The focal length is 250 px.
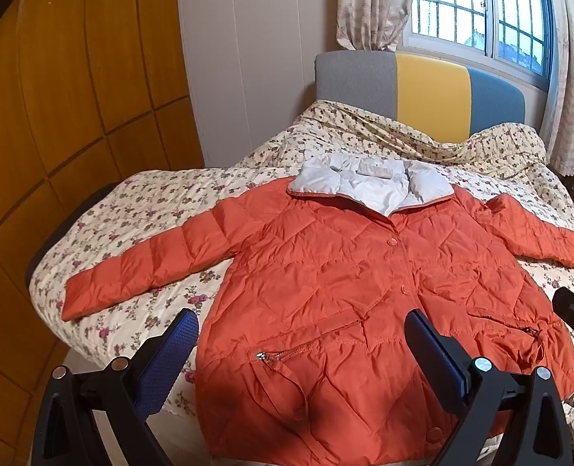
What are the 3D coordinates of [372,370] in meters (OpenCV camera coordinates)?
(0.086, 0.141, 0.219)

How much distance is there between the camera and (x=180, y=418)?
21.3cm

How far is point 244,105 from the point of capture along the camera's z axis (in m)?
1.52

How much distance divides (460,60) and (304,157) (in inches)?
48.86

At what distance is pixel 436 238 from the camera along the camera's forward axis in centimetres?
38.2

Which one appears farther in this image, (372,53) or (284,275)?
(372,53)

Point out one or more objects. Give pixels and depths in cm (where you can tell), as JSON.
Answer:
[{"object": "orange wooden wardrobe panels", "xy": [58, 112]}, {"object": "orange quilted puffer coat", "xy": [343, 295], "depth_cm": 30.5}]

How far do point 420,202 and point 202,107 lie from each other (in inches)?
66.41

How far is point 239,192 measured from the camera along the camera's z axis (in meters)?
0.58

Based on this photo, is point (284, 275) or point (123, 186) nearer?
point (284, 275)

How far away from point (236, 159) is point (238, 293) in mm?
1668

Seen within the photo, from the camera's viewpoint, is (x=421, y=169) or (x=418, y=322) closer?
(x=418, y=322)

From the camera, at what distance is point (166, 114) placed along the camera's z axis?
135.7 centimetres

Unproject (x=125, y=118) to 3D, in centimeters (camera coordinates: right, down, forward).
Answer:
(-87.9, -62.2, 104.7)

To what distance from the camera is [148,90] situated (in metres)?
1.15

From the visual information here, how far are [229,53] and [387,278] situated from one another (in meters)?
1.65

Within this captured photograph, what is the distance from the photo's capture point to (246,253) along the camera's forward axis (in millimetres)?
379

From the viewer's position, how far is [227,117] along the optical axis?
1.61 m
